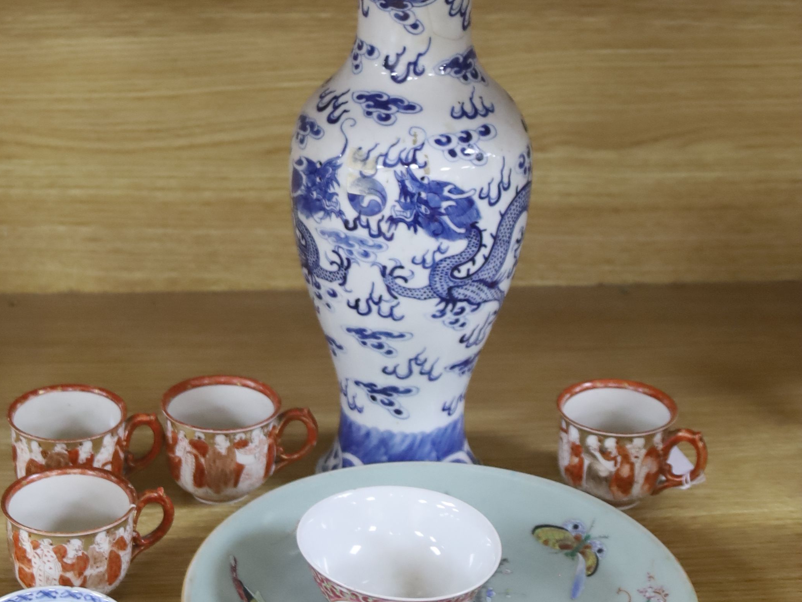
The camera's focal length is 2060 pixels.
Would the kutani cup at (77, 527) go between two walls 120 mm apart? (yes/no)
yes
